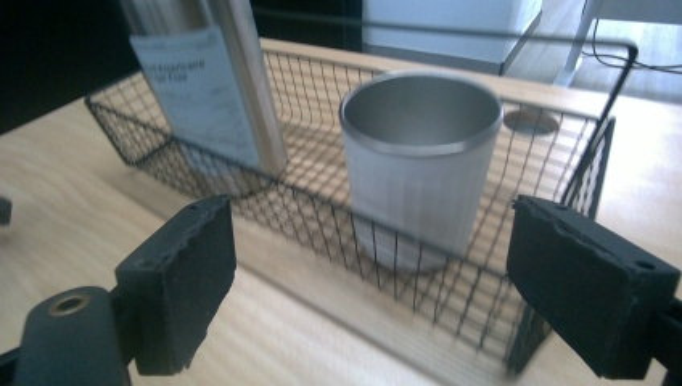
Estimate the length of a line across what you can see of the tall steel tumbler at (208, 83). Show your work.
Actual size ≈ 7.8 cm
Edges: (156, 97), (263, 70)
Apparent size = √((263 − 156)² + (97 − 70)²) = 110 px
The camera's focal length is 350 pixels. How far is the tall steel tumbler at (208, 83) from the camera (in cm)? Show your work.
Distance from the camera = focal length × actual size / apparent size = 350 × 7.8 / 110 = 24.8 cm
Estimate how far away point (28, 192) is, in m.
0.348
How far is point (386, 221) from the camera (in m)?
0.203
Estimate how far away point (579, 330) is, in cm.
7.2
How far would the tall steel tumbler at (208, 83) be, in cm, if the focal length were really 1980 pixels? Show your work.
Distance from the camera = focal length × actual size / apparent size = 1980 × 7.8 / 110 = 140.4 cm
